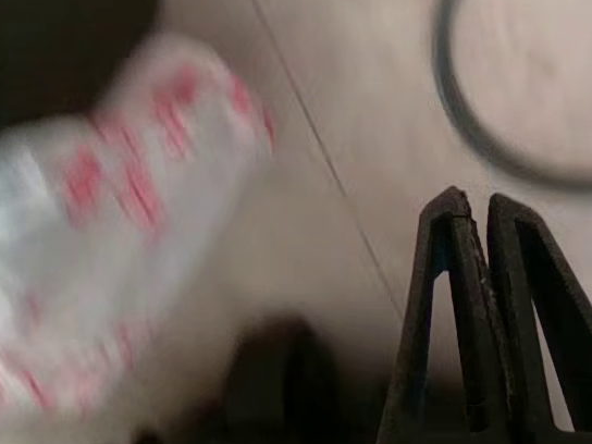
distance camera the point at (379, 278)
Report lengths in centimetres. Just the number.
65.0
Please report the distance between the lens and the point at (100, 77). Report lengths in centimetres. Just the number.
41.4
Between the point at (112, 238) and the point at (584, 123), what's the distance in centimetres? Just the number.
35.7
Estimate how far the point at (379, 278) lies from the point at (393, 243) in the physical scene. Report lengths in centimetres. Just the number.
4.3
Please verify whether the lens is less than 30 cm from the point at (393, 243).
Nope.
